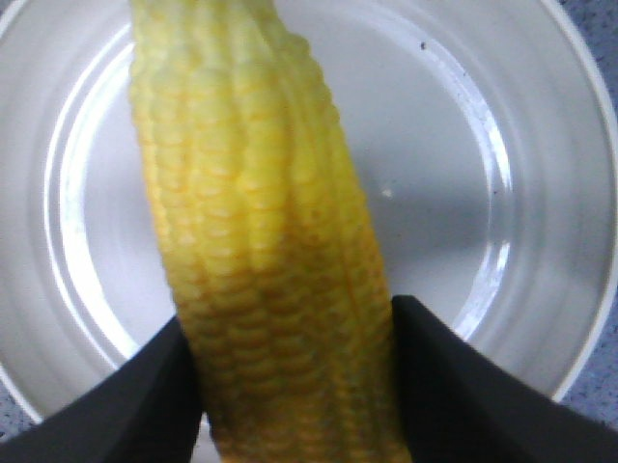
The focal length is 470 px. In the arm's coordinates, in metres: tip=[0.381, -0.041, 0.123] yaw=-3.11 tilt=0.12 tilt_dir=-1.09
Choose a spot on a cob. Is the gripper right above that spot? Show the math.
Cob: at (268, 246)
Going straight down, the gripper lands at: (299, 328)
Offset right in the picture ≈ -0.006 m
Offset up in the picture ≈ 0.031 m
Picture right, in the arm's axes = (cos(yaw), sin(yaw)) = (cos(-3.11), sin(-3.11)) = (-1.000, -0.032)
Picture up, in the arm's axes = (-sin(yaw), cos(yaw)) = (0.032, -1.000)
Move = offset right · picture right + offset up · picture up = -0.006 · (-1.000, -0.032) + 0.031 · (0.032, -1.000) = (0.007, -0.031) m
Target = tip + move = (0.381, -0.041) + (0.007, -0.031) = (0.388, -0.072) m
Length of the move = √(0.007² + (-0.031)²) = 0.032 m
Lined up (within 0.02 m)? 0.032 ≥ 0.02, so no
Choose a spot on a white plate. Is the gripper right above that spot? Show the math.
White plate: at (479, 120)
Going straight down, the gripper lands at: (299, 328)
Offset right in the picture ≈ 0.054 m
Offset up in the picture ≈ 0.049 m
Picture right, in the arm's axes = (cos(yaw), sin(yaw)) = (cos(-3.11), sin(-3.11)) = (-1.000, -0.032)
Picture up, in the arm's axes = (-sin(yaw), cos(yaw)) = (0.032, -1.000)
Move = offset right · picture right + offset up · picture up = 0.054 · (-1.000, -0.032) + 0.049 · (0.032, -1.000) = (-0.052, -0.051) m
Target = tip + move = (0.381, -0.041) + (-0.052, -0.051) = (0.329, -0.092) m
Length of the move = √((-0.052)² + (-0.051)²) = 0.073 m
Lined up (within 0.02 m)? 0.073 ≥ 0.02, so no
